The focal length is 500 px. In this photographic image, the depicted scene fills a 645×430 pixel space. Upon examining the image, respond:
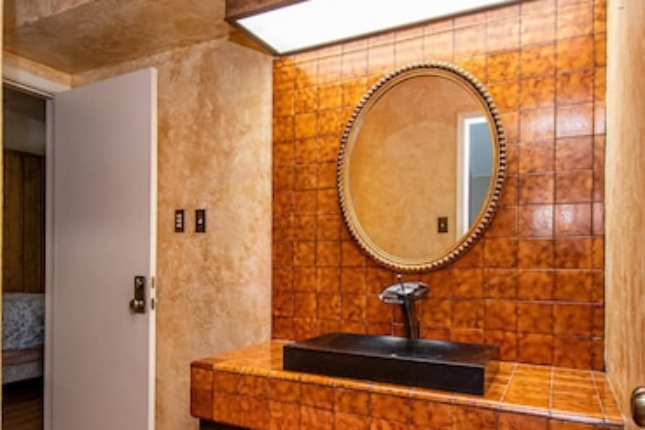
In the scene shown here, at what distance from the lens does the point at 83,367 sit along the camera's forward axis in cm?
263

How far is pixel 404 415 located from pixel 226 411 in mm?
678

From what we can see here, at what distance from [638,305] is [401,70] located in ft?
4.35

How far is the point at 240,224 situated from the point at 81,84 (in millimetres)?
1489

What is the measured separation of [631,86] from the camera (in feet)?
4.24

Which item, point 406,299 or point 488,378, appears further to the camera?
point 406,299

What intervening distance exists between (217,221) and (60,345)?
1256 mm

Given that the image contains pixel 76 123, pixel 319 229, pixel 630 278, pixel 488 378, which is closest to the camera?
pixel 630 278

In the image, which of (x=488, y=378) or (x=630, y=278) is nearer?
(x=630, y=278)

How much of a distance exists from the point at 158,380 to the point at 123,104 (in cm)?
149

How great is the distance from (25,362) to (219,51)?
10.6 ft

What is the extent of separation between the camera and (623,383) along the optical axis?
4.30 ft

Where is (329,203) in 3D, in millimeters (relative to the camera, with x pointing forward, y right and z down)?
(2237, 21, -39)

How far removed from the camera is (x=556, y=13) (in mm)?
1920

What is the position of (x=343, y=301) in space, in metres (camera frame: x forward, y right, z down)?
(2.16, 0.08, 0.38)

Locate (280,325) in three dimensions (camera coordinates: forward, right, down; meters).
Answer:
(2.30, -0.20, 0.53)

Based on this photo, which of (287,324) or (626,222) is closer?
(626,222)

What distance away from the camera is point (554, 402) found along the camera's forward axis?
1.40 m

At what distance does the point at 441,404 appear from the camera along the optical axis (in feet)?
4.75

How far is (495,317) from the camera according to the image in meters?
1.89

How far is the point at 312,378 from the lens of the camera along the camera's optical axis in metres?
1.65

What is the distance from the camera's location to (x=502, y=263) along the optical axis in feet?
6.24

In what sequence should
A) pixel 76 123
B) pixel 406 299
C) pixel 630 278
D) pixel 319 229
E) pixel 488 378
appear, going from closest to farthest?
pixel 630 278, pixel 488 378, pixel 406 299, pixel 319 229, pixel 76 123
